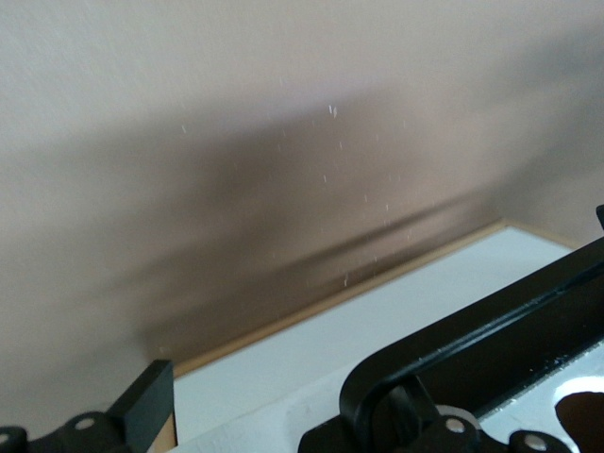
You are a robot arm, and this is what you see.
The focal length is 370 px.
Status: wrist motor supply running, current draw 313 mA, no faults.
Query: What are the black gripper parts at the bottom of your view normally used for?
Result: They are normally used for grasping and holding objects.
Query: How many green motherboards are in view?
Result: There are no green motherboards in view.
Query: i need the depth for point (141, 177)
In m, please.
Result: 0.217 m
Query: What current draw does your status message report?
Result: The status message reports a current draw of 313 mA.
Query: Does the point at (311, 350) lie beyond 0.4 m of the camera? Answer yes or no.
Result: no
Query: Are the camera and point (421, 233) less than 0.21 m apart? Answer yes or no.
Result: no
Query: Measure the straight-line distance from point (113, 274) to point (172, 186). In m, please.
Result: 0.067 m
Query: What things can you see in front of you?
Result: I can see black gripper parts, a white surface with a tan edge, and a plain pale wall-like surface with shadows on it.
